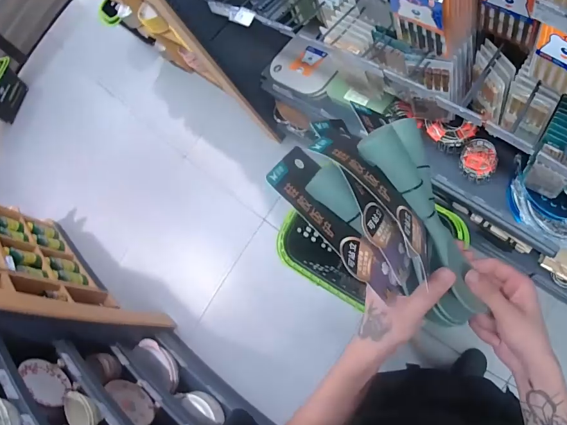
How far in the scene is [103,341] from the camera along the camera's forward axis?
4.379ft

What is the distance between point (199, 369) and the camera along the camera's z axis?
5.108ft

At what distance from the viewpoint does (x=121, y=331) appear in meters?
1.464

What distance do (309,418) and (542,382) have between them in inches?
10.07

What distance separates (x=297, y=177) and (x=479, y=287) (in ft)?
0.685

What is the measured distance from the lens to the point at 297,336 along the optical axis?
60.45 inches

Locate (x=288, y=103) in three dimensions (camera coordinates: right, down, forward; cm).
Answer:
(0.6, -39.9, 143.4)

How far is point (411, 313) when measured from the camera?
34.9 cm

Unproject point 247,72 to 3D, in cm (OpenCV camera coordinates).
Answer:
(-15.1, -50.3, 139.6)

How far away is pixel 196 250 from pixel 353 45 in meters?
1.208

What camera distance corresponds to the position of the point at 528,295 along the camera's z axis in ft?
1.149

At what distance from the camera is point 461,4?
0.578m

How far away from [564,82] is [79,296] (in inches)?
75.72

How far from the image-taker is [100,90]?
2.327 m

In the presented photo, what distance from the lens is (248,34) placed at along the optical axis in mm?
1235

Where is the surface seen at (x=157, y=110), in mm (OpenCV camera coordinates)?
(-706, -531, 2033)
